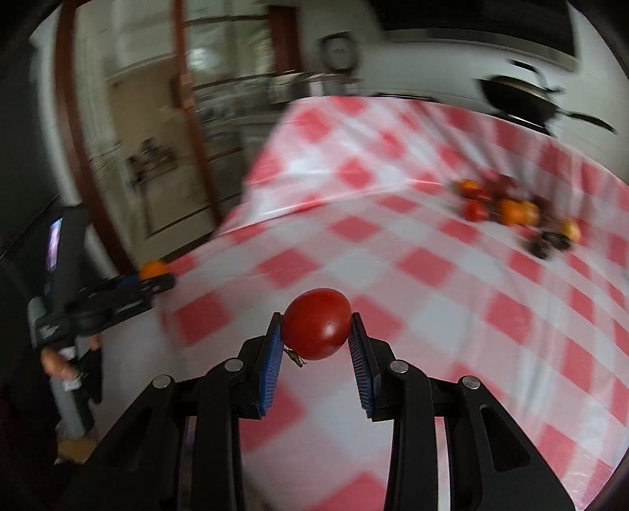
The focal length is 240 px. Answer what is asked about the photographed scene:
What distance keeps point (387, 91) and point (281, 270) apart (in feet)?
3.831

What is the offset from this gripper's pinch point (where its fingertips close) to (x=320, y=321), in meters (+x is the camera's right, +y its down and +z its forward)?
(0.001, -0.011, -0.027)

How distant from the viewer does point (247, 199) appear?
33.8 centimetres

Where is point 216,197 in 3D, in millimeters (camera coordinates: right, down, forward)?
(-673, -431, 1501)

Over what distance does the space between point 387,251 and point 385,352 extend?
209mm

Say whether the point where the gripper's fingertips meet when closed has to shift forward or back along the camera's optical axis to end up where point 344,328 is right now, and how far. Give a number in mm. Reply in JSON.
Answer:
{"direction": "back", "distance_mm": 25}

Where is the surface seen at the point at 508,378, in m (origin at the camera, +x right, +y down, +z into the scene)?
(0.161, 0.098, 0.136)

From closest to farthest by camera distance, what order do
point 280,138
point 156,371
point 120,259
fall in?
point 156,371 → point 280,138 → point 120,259

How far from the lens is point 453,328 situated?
18.7 cm

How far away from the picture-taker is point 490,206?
318 millimetres

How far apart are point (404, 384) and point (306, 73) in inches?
48.33

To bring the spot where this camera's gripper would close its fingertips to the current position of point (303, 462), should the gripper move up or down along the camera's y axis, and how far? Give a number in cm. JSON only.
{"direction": "down", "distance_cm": 9.5}

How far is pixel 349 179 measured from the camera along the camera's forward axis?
1.271 feet

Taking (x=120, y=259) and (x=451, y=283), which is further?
(x=120, y=259)

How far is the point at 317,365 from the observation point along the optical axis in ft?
0.585

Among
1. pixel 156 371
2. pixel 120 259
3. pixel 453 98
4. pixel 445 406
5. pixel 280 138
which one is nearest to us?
pixel 445 406

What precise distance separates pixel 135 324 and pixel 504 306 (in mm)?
408

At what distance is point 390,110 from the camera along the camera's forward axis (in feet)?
1.326

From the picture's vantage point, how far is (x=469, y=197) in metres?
0.374

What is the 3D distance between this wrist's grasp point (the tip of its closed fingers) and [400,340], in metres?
0.096

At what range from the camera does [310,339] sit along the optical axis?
0.100 m

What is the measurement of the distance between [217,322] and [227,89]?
1581mm

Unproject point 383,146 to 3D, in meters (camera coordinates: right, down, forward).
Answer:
(0.121, -0.206, 0.386)

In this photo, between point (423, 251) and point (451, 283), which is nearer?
point (451, 283)

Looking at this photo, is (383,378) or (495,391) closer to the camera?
(383,378)

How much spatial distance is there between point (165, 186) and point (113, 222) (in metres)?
1.735

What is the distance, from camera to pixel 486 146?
0.359 m
